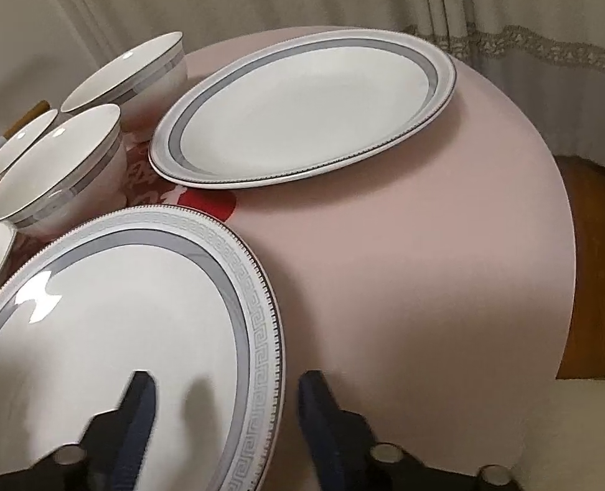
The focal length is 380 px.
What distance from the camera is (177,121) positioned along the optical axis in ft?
0.772

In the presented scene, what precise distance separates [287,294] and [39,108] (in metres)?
1.257

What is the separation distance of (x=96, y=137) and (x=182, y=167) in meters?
0.073

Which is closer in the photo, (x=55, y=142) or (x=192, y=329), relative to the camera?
(x=192, y=329)

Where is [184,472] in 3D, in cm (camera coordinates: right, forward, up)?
(-3.6, 10.5, -7.4)

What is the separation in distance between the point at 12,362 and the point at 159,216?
0.116 metres

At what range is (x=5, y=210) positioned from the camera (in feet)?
0.621

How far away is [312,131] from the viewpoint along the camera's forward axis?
22.4 cm

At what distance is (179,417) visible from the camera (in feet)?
0.393

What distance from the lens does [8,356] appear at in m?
0.155

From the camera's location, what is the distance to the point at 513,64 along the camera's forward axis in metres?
0.835

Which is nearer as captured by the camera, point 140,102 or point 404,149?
point 404,149

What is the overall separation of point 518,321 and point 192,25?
1305 millimetres

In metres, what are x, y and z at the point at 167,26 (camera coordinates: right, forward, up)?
(-0.420, 1.112, 0.772)

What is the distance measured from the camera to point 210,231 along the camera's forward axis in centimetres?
14.7

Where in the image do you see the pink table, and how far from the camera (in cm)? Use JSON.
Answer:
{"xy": [419, 277], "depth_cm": 14.1}

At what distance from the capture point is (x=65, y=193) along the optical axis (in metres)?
0.167

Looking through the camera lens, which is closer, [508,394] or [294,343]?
[508,394]
